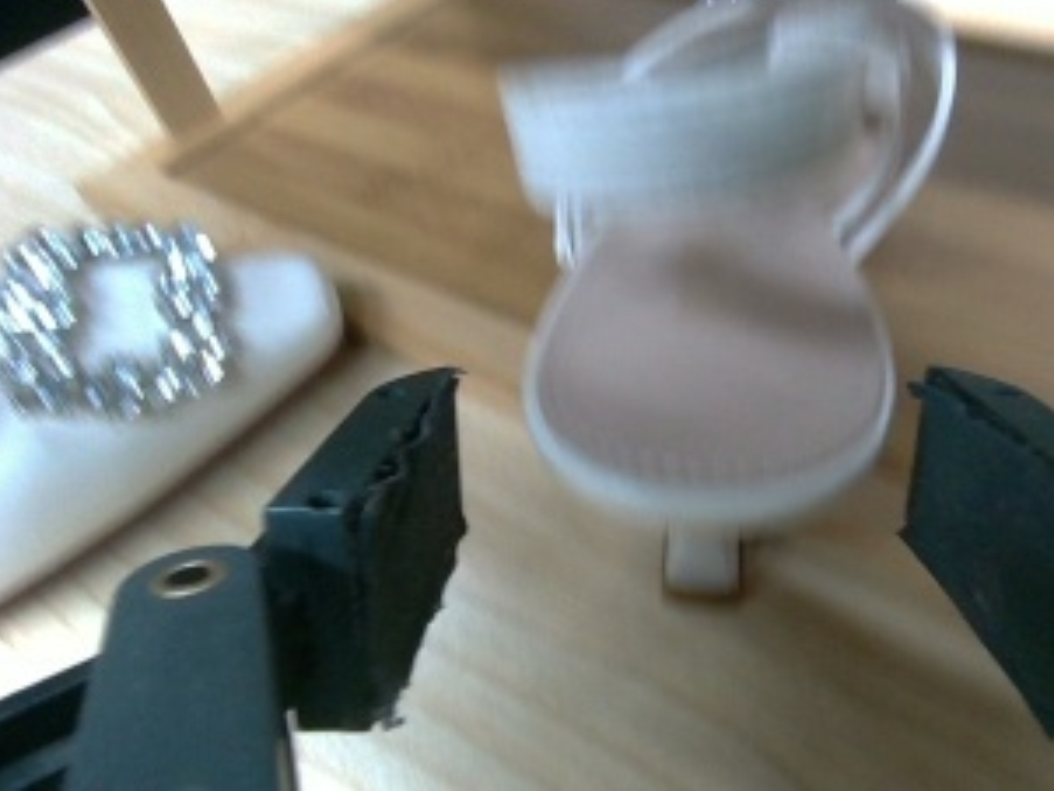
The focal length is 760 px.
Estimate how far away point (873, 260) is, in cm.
20.2
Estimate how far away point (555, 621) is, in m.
0.150
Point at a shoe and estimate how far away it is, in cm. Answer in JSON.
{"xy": [78, 372], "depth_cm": 15.1}
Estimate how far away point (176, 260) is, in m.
0.175
